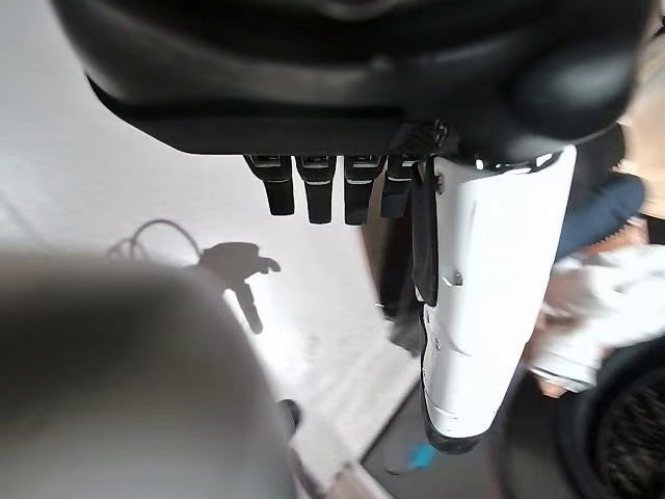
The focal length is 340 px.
<question>Find how much deeper the point at (493, 467) is than the white cloth at pixel (612, 303) in this image. Use a full sentence.</question>
<answer>Along the depth axis, the point at (493, 467) lies beyond the white cloth at pixel (612, 303) by 7.8 centimetres.</answer>
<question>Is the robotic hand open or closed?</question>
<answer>It appears to be open.</answer>
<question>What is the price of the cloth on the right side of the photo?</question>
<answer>The photo does not show its price.</answer>
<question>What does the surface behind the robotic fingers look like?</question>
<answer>It is a pale, whitish surface with shadows cast upon it.</answer>
